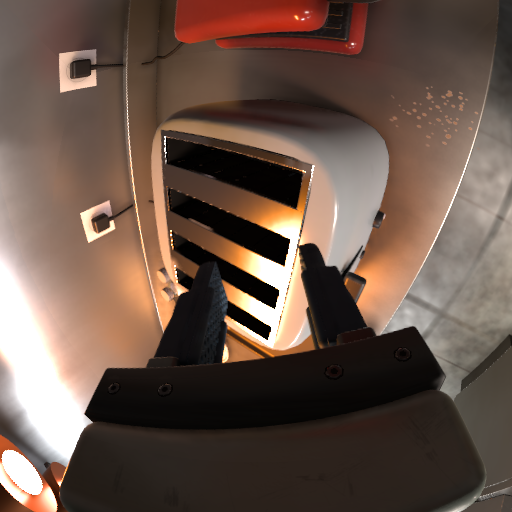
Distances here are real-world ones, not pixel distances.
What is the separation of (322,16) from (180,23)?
0.198m

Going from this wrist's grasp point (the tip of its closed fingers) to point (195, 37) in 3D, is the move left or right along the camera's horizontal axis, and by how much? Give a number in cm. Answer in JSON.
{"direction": "left", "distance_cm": 7.9}

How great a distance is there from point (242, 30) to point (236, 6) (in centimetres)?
2.9

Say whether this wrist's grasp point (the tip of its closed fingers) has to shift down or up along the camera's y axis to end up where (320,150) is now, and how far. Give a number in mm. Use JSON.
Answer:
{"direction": "up", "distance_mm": 89}

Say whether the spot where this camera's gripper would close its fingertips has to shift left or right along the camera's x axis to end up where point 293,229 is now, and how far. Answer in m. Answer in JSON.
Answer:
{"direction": "right", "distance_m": 0.029}

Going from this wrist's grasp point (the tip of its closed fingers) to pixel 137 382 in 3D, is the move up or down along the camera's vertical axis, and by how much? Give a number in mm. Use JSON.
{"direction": "down", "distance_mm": 26}

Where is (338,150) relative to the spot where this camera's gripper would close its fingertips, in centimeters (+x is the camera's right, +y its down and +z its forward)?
(6.1, -9.2, 3.3)

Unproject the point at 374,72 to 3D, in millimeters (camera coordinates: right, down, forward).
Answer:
(153, -237, 257)

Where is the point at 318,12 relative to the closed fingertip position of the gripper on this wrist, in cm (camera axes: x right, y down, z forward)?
(5.0, -21.5, -0.4)

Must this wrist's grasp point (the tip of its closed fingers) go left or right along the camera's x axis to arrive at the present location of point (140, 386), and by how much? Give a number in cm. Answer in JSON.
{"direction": "left", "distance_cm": 3.5}

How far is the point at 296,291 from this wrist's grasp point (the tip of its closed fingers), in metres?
0.110

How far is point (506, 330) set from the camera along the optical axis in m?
0.945

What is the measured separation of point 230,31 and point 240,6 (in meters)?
0.037

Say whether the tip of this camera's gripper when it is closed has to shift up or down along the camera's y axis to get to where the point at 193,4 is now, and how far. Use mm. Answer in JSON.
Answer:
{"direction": "up", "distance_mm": 314}

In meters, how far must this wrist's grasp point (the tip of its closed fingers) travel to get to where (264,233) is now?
0.143

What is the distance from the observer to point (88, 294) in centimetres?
57.6

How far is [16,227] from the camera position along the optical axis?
357 mm

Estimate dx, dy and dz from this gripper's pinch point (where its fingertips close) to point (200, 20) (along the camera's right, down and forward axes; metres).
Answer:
(-0.067, -0.284, 0.060)

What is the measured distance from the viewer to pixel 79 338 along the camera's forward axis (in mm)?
589

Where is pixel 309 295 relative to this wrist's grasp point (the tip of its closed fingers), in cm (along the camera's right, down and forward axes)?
(1.8, 0.5, -5.0)
